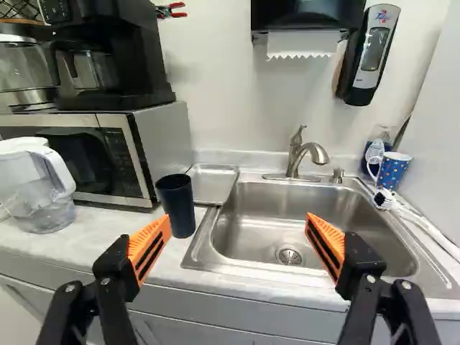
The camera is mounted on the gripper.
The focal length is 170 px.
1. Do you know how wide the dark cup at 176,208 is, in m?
My estimate is 0.079 m.
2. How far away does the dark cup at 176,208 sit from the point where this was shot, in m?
Approximately 0.438 m.
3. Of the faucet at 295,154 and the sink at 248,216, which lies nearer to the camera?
The faucet, by the look of it.
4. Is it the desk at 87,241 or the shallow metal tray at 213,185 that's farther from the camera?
The shallow metal tray lies farther out.
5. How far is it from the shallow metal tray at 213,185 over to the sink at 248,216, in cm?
Looks like 23.0 cm.
